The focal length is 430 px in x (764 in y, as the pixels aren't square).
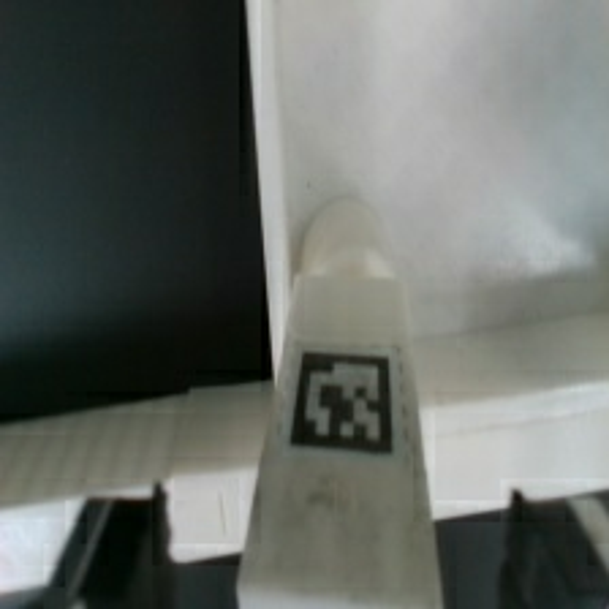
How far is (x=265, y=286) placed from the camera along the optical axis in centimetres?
16.0

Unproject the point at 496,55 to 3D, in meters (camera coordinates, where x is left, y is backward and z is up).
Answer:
(-0.061, -0.140, 0.044)

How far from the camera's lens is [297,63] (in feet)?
0.451

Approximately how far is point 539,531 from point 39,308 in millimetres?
164

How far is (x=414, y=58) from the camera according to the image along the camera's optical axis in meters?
0.139

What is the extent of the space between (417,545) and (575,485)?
11.1 centimetres

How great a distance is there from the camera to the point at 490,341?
16.2cm

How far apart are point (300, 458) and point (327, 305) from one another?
34 mm

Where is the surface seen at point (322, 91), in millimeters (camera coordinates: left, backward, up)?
(-4, -140, 38)

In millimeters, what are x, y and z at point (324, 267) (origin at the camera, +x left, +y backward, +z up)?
(-5, -128, 5)

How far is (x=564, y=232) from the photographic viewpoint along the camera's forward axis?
6.16 inches

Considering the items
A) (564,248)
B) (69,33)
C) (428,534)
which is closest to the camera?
(428,534)

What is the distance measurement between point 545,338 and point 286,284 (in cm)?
10.0

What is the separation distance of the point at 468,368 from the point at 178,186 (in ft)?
0.356

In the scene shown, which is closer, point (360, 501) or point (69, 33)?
point (360, 501)

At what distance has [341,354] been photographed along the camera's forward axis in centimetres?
9.9

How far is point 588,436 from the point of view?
0.147m

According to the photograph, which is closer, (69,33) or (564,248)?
(69,33)

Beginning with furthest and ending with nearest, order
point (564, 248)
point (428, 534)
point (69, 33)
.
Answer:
point (564, 248) > point (69, 33) > point (428, 534)

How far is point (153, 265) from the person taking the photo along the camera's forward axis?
0.512ft

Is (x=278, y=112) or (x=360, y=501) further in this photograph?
(x=278, y=112)

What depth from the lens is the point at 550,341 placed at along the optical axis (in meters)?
0.159

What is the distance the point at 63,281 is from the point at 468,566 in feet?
0.599
